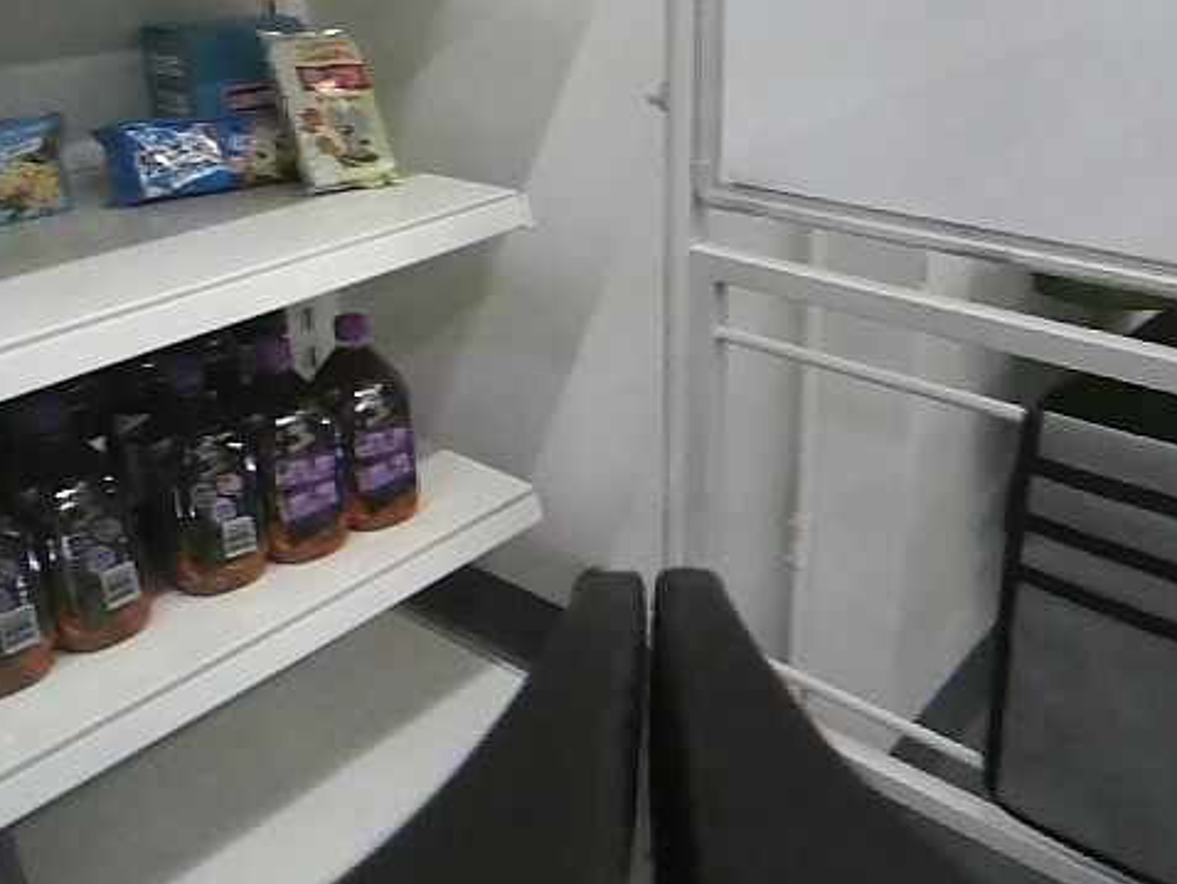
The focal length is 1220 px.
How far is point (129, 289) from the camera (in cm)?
87.7
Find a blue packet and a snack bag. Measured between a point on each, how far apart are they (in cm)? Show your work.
Blue packet: pixel (161, 158), depth ≈ 109.3 cm
Snack bag: pixel (318, 67), depth ≈ 113.0 cm
Gap in the image plane ≈ 15.9 cm
Depth gap = 113.0 − 109.3 = 3.7 cm
Straight-line distance = √(gap in the image plane² + depth gap²) = √(15.9² + 3.7²) = 16.3 cm
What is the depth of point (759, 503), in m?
1.310
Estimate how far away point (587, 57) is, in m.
1.259
